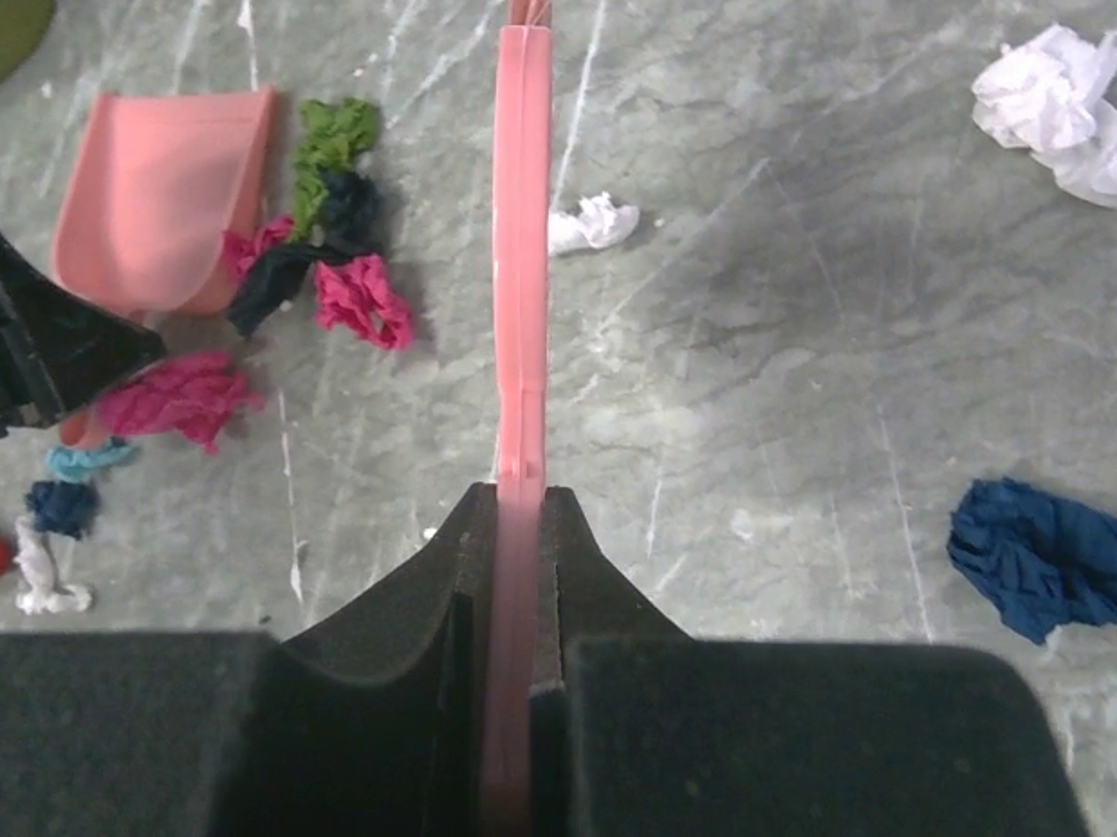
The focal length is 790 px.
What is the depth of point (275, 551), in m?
0.40
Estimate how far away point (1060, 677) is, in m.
0.25
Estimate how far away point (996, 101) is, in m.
0.25
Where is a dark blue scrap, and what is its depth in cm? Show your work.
Pixel: (1056, 560)
Edges: (1027, 637), (1081, 503)
Size in the image = sqrt((1081 - 1027)**2 + (637 - 503)**2) = 144 px
Actual size ~ 4.5 cm
Depth = focal length * actual size / size in the image = 790 * 4.5 / 144 = 24.7 cm
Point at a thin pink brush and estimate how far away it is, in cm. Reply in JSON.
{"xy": [524, 73], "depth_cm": 14.5}
